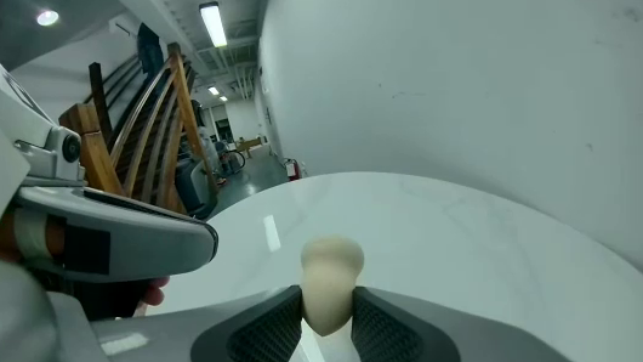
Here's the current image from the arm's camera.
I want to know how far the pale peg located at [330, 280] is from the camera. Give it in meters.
The depth is 0.082 meters.
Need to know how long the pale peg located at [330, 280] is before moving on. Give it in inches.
1.9 inches end to end.
